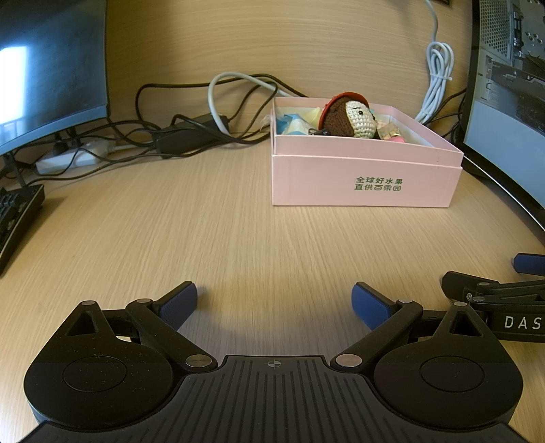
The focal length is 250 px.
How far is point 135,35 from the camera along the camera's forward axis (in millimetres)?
271

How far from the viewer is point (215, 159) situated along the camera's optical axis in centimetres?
32.0

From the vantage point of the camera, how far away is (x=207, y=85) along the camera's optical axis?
12.98 inches

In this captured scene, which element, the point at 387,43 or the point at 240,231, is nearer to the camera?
the point at 240,231

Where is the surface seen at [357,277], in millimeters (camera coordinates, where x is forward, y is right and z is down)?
(168, 54, 33)

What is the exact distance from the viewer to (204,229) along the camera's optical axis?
0.683ft

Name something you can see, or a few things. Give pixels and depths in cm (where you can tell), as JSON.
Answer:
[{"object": "keyboard", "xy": [17, 218]}, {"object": "power strip", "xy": [71, 157], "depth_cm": 32.0}]

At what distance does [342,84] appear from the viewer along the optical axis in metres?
0.36

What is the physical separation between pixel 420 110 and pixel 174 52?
0.43 m

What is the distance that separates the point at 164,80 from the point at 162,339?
0.40 meters

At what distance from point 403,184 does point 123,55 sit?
444 millimetres

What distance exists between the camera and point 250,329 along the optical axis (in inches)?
5.44

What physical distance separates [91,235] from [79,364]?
0.20 m

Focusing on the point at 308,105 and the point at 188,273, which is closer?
the point at 188,273

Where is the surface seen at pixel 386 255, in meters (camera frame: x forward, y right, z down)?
(0.184, 0.083, 0.020)

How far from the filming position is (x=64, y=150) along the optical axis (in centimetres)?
32.7

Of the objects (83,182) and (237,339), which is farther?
(83,182)

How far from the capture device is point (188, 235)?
0.20m
